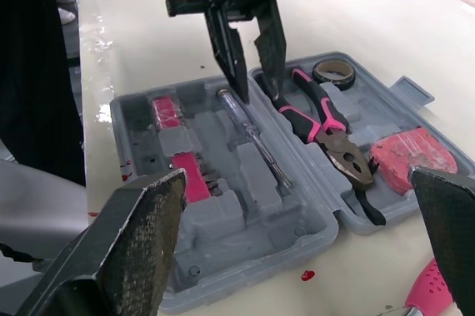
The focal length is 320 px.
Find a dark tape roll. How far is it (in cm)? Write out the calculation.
Pixel: (322, 71)
Edge pixels: (315, 66), (354, 79)
Size in the image = sqrt((354 - 315)^2 + (79 - 66)^2) = 41 px
True size: about 4.3 cm
Distance = focal length * true size / size in the image = 320 * 4.3 / 41 = 33.6 cm
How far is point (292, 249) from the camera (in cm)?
18.9
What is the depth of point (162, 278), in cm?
7.9
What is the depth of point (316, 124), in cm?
26.8
